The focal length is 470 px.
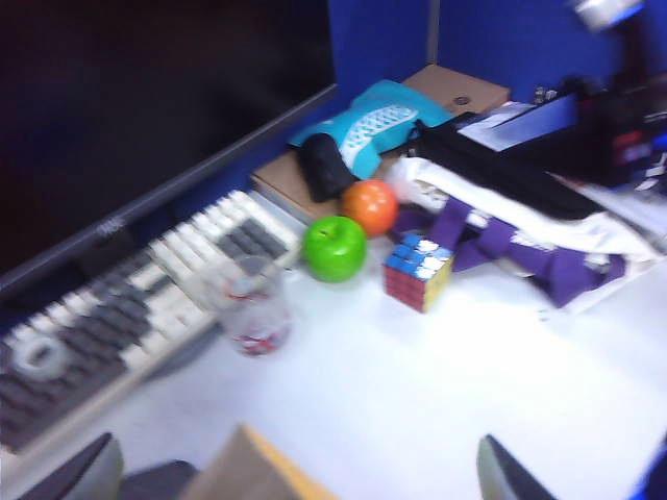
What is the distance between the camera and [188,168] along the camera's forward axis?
18.79 inches

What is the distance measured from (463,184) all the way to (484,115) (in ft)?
0.631

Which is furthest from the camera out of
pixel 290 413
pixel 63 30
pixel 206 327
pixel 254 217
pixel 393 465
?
pixel 254 217

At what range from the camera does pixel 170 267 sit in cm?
56.5

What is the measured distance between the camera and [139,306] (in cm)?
53.3

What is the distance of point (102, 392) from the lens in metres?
0.481

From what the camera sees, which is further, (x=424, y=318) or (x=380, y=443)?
(x=424, y=318)

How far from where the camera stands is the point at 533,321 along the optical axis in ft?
1.744

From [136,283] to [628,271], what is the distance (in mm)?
565

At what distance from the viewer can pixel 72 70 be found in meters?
0.356

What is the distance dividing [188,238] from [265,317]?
6.85 inches

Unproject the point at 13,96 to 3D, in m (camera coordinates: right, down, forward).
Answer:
(-0.233, -0.110, 0.334)

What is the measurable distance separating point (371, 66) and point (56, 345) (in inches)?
24.49

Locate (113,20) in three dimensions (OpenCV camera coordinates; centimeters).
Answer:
(-17.3, -17.5, 35.9)

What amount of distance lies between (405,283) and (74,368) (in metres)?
0.359

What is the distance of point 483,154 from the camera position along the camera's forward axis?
632mm

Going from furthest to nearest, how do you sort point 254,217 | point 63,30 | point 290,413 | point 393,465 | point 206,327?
point 254,217
point 206,327
point 290,413
point 393,465
point 63,30

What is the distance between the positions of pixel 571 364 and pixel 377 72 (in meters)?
0.570

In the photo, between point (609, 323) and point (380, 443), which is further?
point (609, 323)

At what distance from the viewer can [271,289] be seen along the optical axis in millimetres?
496

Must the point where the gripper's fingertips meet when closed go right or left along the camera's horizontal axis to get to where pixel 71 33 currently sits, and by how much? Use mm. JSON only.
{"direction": "left", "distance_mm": 186}

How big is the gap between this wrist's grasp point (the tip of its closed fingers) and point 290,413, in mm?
409

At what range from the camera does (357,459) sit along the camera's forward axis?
44.4 cm

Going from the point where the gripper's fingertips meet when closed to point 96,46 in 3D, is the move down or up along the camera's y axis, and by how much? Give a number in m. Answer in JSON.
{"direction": "up", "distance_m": 0.193}

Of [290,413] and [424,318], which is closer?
[290,413]

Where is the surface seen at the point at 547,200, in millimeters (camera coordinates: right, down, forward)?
(252, -62, 583)

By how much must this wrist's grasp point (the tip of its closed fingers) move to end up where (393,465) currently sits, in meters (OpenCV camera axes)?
(0.056, 0.159, 0.343)
